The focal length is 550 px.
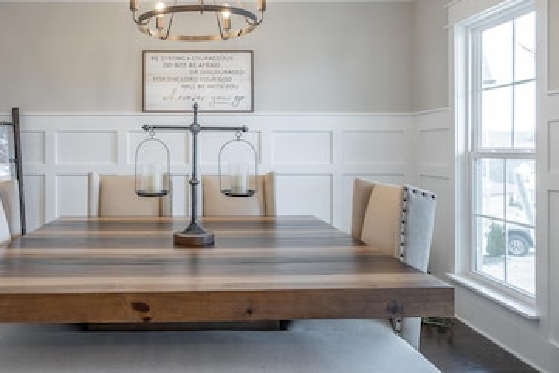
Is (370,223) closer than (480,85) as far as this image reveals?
Yes

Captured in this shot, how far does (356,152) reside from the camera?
459cm

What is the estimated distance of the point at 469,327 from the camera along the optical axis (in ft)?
12.1

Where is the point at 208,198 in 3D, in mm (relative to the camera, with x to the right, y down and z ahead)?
(-408, 70, 3104)

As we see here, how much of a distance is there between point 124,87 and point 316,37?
1.59 metres

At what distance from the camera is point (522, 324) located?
3174 mm

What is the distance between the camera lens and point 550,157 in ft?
9.65

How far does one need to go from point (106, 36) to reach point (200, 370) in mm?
3421

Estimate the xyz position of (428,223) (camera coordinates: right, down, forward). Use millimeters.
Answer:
(534, 135, 2143)

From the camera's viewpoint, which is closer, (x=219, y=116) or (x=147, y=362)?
(x=147, y=362)

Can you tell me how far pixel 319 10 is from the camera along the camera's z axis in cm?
449

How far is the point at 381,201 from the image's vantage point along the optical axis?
2.30 metres

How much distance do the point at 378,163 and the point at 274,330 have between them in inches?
109

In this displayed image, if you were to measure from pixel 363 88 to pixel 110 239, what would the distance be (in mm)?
2967

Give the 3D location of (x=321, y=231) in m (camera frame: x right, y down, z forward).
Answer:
(0.17, 0.19, 2.44)

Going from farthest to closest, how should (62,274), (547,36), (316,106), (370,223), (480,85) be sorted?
(316,106) → (480,85) → (547,36) → (370,223) → (62,274)

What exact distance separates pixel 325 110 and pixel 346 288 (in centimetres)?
322

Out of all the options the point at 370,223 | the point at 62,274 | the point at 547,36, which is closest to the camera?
the point at 62,274

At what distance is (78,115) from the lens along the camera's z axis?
419cm

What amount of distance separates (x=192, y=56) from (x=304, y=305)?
3.30 meters

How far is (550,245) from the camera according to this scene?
2.96m

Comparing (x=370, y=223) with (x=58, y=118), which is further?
(x=58, y=118)

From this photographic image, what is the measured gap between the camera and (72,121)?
4179 millimetres
